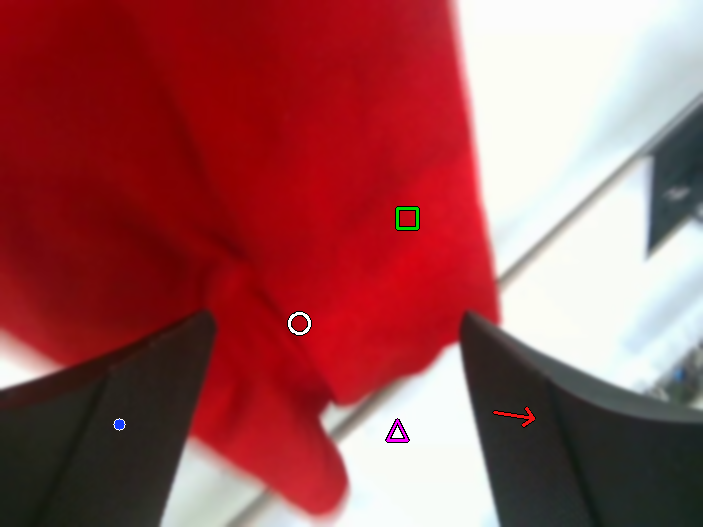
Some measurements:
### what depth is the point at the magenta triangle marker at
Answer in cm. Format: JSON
{"result_cm": 31.5}

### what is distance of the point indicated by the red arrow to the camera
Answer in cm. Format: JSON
{"result_cm": 8.6}

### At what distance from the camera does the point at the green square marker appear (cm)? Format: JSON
{"result_cm": 20.8}

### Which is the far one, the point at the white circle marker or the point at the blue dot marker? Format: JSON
{"result": "point at the white circle marker"}

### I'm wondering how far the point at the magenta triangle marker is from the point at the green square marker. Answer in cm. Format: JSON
{"result_cm": 18.0}

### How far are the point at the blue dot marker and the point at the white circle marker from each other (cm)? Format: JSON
{"result_cm": 11.8}

